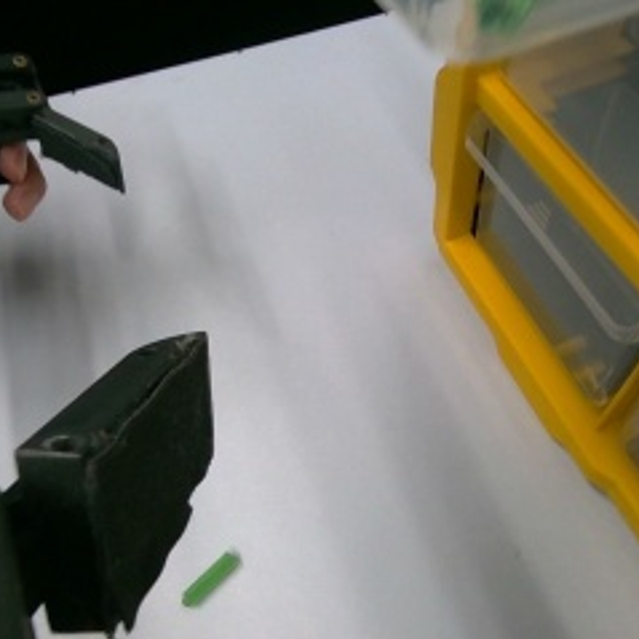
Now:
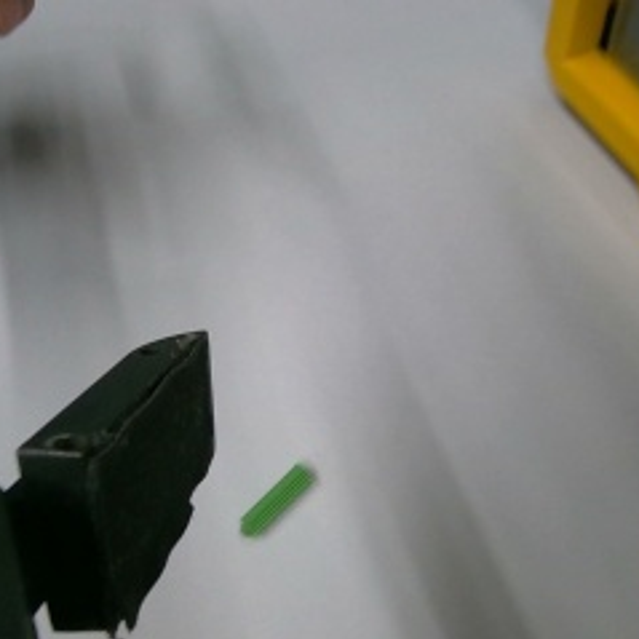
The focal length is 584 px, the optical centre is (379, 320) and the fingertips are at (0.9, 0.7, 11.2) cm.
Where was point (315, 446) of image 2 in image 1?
[242, 537]
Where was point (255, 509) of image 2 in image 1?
[194, 585]
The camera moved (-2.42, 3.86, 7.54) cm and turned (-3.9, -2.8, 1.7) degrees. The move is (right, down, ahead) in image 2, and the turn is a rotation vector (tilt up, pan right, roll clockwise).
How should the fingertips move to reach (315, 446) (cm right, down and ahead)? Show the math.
In image 1: (242, 537)
Lens distortion: small
Corrected for the turn = (242, 537) rotated by (3.9, 2.8, -1.7) degrees = (280, 494)
Disparity in y = 494 - 446 = 48 px
Pixels from centre = 494 - 320 = 174 px
Depth = (focal length * move down - pixels from centre * move ahead) / disparity = (584 * 3.86 - 174 * 7.54) / 48 = (2254.24 - 1311.96) / 48 = 942.28 / 48 = 19.6 cm
Right of the camera = (x - centre x) * depth / focal length = (315 - 379) * 19.6 / 584 = -2.1 cm
Down from the camera = (y - centre y) * depth / focal length = (446 - 320) * 19.6 / 584 = 4.2 cm
Offset = (right, down, depth) - fingertips = (-2.1, 4.2, 19.6) - (0.9, 0.7, 11.2) = (-3.0, 3.5, 8.4) cm
Is that point where the fingertips would close? no
